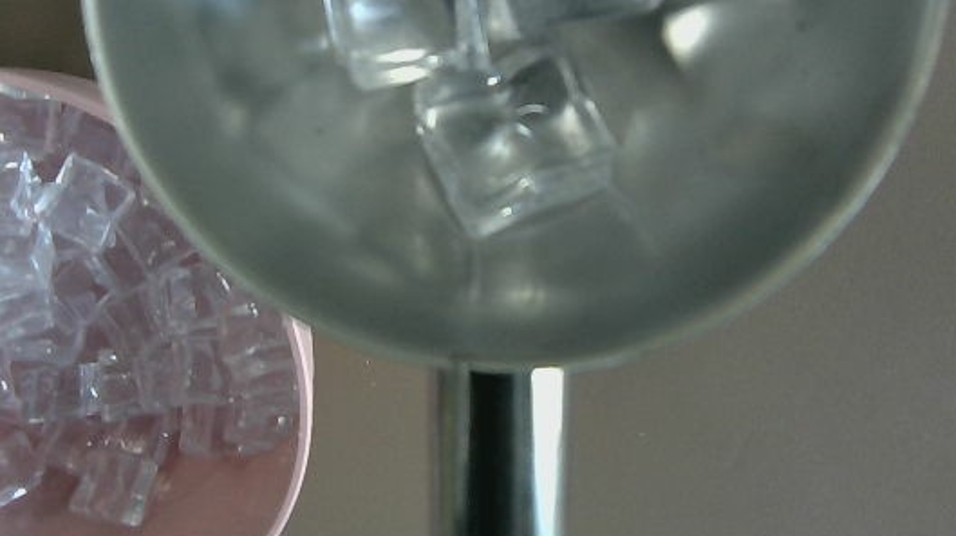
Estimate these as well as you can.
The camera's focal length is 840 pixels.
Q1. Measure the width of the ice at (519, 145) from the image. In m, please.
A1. 0.020 m.

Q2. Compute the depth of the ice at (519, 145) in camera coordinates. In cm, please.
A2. 9.8 cm.

